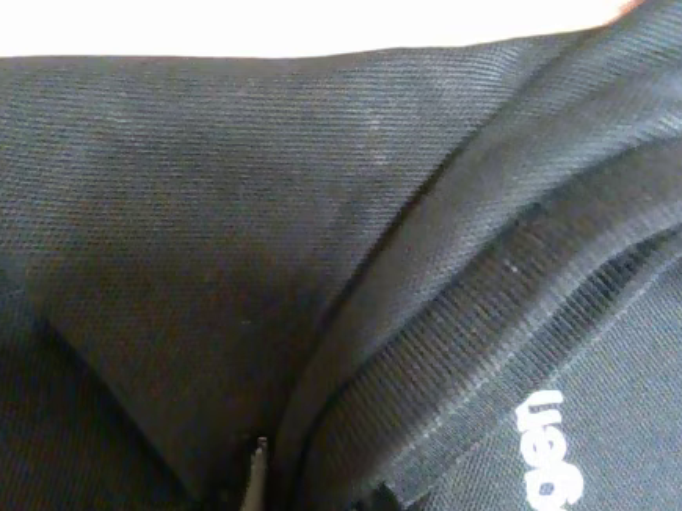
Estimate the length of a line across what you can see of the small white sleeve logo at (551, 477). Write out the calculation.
Actual size ~ 1.2 cm
Edge pixels: (525, 481), (581, 474)
Apparent size = sqrt((581 - 525)**2 + (481 - 474)**2) = 56 px
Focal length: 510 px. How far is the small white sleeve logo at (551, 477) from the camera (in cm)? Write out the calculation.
Depth = focal length * actual size / apparent size = 510 * 1.2 / 56 = 10.9 cm
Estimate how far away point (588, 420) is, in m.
0.102
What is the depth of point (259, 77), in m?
0.092
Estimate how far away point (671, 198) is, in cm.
9.0
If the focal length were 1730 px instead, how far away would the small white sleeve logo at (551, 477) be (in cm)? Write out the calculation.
Depth = focal length * actual size / apparent size = 1730 * 1.2 / 56 = 37.1 cm
